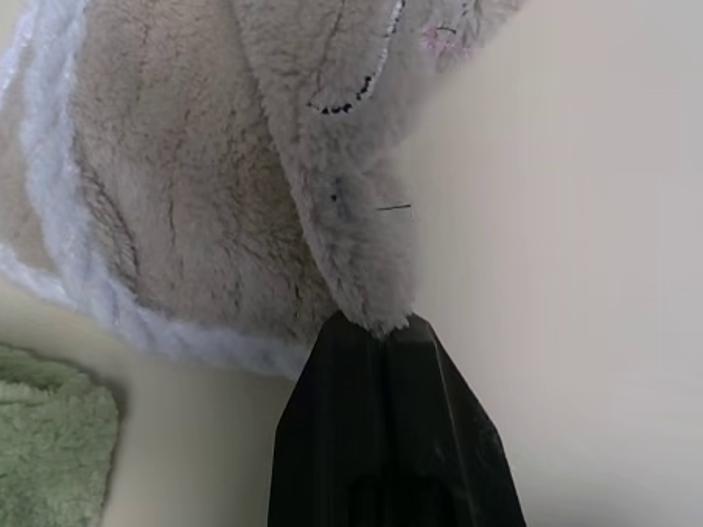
Tell me the distance from the viewpoint to the surface at 489,195. Roughly is fine. Answer in a sentence. It's roughly 14 centimeters from the lens.
For this image, determine the depth of the surface at 669,507. Roughly is fine. Tell me briefly. Looks like 13 centimeters.
I'm trying to tell which is farther from the camera, the surface at 117,507 or the towel at 279,106. Answer in a sentence. That would be the surface at 117,507.
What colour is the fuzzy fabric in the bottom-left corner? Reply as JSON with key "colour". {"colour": "green"}
Determine whether the surface at 548,355 is positioned at a distance of less than 29 centimeters from the camera. Reply YES or NO. YES
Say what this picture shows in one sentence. A black gripper is at the edge of a fuzzy grey-brown cloth with white trim, with a piece of green cloth nearby on a pale surface.
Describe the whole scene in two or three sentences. A plush grey-brown cloth with a fluffy white border lies folded over on a plain off-white surface, with some dark and pink markings on the folded part. Black gripper fingers come in from the bottom and meet the tip of the fold. Part of a green fuzzy cloth shows in the lower left corner.
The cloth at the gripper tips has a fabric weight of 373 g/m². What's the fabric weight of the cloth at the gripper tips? 373 g/m²
